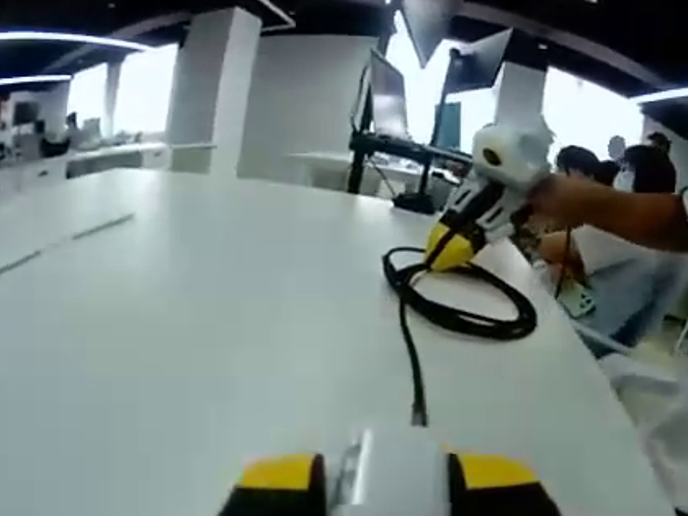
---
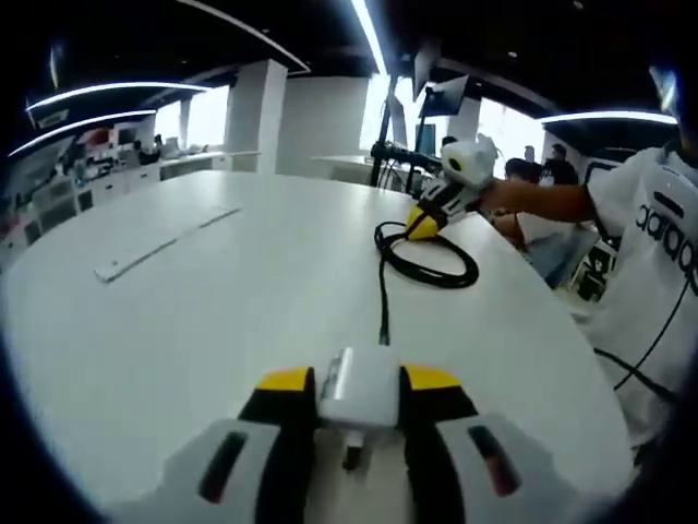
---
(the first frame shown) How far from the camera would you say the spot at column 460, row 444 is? roughly 14.1 centimeters
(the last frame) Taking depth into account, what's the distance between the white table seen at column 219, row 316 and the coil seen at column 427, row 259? roughly 26.1 centimeters
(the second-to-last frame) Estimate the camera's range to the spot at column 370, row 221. roughly 56.4 centimeters
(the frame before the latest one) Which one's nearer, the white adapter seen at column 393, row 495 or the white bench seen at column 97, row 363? the white adapter
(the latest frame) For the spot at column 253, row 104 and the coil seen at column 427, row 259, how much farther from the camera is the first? roughly 288.8 centimeters
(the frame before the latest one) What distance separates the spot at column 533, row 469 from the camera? roughly 12.3 centimeters
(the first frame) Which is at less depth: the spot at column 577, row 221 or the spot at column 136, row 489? the spot at column 136, row 489
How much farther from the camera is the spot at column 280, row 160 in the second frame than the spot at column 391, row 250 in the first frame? 430.4 centimeters
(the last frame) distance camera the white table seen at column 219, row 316 roughly 16.0 centimeters
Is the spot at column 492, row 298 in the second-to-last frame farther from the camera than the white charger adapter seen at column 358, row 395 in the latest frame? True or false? true
